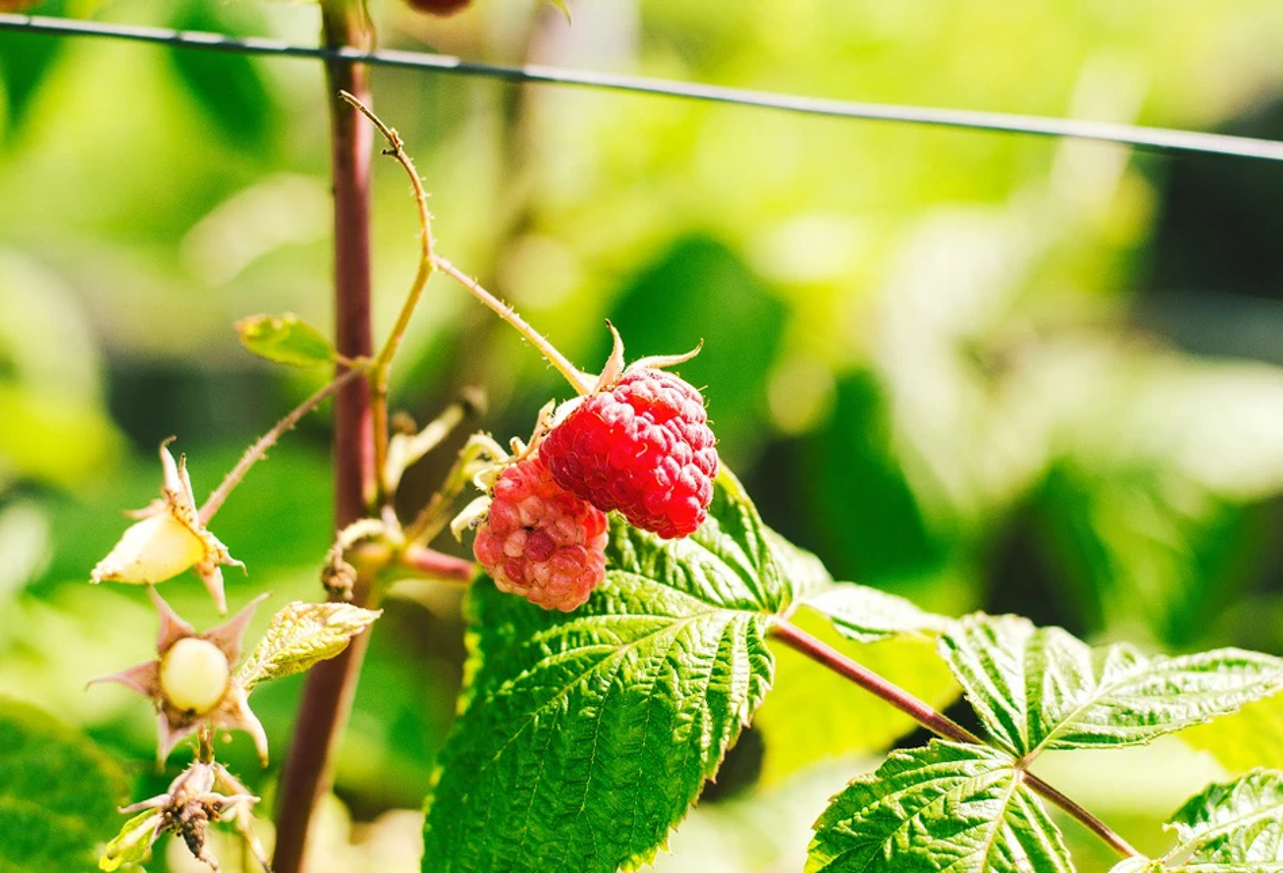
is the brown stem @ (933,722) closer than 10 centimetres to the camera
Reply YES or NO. NO
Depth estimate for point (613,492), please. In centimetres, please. 19.9 centimetres
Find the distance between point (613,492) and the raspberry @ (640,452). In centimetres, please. 0.7 centimetres
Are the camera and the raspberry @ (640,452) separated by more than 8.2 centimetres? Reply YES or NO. YES
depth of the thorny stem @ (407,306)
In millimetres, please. 201 millimetres
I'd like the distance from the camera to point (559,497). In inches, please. 7.9 inches
